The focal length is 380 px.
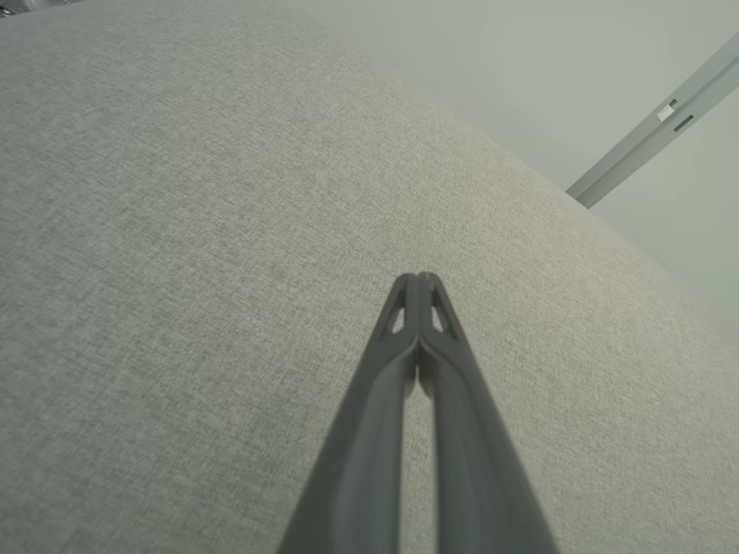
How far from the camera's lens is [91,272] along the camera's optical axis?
144 mm

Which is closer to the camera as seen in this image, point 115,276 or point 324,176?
point 115,276

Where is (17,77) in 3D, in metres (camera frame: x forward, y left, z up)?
(0.181, 0.169, 0.096)

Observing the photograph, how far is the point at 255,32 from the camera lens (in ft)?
0.978

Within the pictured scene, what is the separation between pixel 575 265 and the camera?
0.297 metres

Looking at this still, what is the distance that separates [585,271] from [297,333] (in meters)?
0.254

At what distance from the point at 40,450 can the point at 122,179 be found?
10.9 centimetres

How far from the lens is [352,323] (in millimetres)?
176

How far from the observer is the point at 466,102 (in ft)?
2.134

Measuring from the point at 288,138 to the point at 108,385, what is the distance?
0.162 m

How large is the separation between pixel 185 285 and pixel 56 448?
0.065 m

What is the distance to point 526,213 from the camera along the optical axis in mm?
310

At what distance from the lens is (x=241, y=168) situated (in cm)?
20.0

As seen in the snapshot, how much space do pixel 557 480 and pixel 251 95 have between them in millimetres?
283

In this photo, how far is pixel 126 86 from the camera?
0.665 ft

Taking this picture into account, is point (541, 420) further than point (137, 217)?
Yes

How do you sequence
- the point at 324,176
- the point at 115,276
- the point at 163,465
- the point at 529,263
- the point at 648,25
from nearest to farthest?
the point at 163,465 → the point at 115,276 → the point at 324,176 → the point at 529,263 → the point at 648,25

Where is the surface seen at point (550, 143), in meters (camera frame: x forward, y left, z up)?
(0.654, -0.338, 0.250)

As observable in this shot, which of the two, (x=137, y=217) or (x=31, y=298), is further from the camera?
(x=137, y=217)

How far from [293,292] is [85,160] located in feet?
0.348

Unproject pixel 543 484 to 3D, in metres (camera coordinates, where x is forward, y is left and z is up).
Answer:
(0.173, -0.084, -0.101)

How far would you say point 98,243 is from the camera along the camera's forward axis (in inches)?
5.92

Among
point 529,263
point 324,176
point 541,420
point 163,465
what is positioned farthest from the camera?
point 529,263
